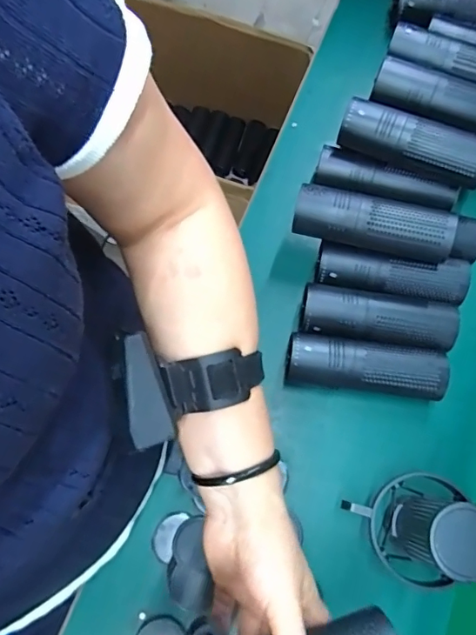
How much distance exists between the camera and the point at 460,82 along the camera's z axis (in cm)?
56.5

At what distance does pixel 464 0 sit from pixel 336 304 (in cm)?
46.6

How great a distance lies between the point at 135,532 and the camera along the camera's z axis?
50.9cm

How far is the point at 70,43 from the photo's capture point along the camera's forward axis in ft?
0.629

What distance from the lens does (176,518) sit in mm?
509

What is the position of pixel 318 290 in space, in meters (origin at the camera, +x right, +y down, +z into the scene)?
(0.086, -0.029, 0.537)

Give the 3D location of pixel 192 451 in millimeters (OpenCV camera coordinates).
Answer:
(-30, 89, 330)

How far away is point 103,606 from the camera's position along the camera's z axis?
48.9 cm

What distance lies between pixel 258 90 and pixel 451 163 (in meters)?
0.895

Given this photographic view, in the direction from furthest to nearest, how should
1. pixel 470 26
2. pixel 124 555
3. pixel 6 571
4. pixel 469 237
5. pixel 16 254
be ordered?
1. pixel 470 26
2. pixel 469 237
3. pixel 124 555
4. pixel 6 571
5. pixel 16 254

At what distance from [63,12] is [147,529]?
46.2 cm

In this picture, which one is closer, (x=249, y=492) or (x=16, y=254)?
(x=16, y=254)

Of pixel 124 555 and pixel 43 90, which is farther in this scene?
pixel 124 555

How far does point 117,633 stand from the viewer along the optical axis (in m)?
0.478

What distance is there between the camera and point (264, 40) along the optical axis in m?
1.148

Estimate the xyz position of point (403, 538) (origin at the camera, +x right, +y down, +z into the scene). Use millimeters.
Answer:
(154, 206, 463)

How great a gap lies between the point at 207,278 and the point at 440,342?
1.065 feet

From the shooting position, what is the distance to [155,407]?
0.989ft

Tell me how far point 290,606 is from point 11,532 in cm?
16.8

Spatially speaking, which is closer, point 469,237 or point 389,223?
point 389,223

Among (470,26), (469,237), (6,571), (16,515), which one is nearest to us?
(16,515)

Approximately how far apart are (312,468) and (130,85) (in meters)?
0.432

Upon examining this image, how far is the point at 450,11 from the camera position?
66.1 cm
